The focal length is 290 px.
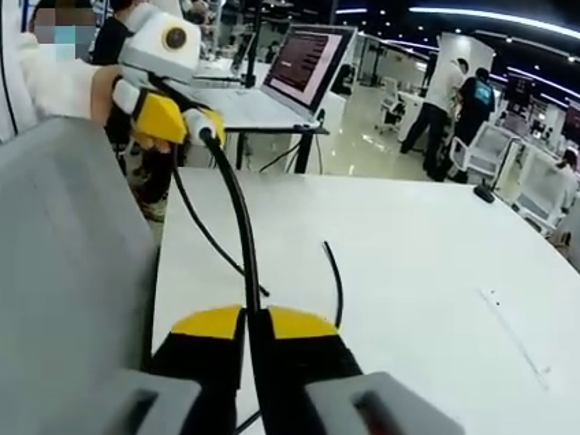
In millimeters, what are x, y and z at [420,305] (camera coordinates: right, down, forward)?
(219, 152, 432)

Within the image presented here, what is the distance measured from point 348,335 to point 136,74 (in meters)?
0.394

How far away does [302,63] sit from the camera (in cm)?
69.3

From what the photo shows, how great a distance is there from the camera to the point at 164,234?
0.450 m

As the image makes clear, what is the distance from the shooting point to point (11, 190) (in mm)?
163

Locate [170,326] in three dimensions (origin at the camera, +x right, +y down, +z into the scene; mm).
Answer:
(-142, 138, 315)

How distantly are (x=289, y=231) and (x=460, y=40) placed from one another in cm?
600.9

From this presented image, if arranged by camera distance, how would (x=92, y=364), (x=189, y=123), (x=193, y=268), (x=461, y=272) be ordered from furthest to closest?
(x=461, y=272)
(x=193, y=268)
(x=92, y=364)
(x=189, y=123)

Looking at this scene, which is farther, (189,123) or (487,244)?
(487,244)

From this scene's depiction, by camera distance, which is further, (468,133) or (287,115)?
(468,133)

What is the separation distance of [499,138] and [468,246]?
2.377 metres

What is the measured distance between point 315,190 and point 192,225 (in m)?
0.318

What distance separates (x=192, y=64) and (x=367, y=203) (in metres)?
0.548

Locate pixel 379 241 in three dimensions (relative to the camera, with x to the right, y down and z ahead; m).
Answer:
(0.183, 0.052, 0.568)

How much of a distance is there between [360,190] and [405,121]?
349.1 cm

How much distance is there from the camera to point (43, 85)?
0.211 m

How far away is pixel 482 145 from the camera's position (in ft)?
7.314

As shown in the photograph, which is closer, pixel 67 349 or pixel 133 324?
pixel 67 349

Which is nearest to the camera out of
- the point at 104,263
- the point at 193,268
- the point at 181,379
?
the point at 181,379

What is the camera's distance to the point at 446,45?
4.344 m

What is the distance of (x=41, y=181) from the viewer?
7.99 inches

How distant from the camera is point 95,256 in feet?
0.899

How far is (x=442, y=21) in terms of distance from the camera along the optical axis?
4.010 m
